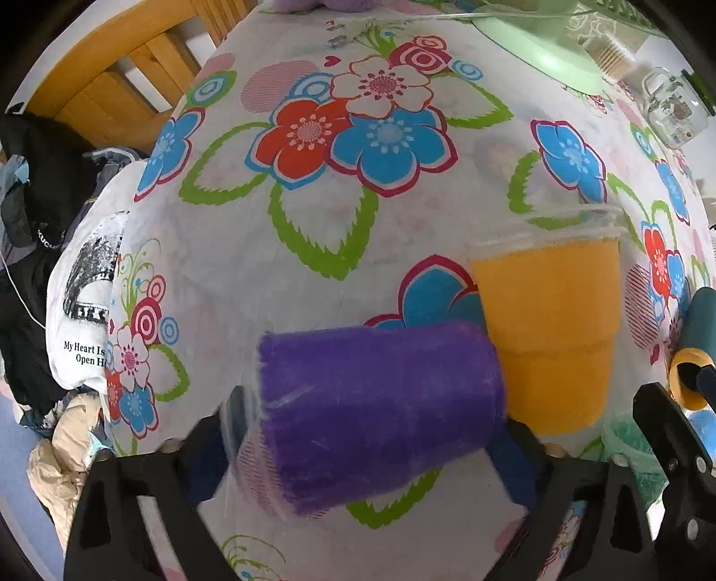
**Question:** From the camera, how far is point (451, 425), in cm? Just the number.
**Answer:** 7

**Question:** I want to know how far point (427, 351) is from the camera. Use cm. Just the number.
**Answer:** 8

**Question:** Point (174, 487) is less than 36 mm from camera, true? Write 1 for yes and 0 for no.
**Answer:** 0

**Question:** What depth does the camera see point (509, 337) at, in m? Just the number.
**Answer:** 0.08

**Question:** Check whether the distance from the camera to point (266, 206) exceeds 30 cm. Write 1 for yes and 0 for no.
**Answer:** 0

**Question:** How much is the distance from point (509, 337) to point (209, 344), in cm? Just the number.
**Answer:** 14

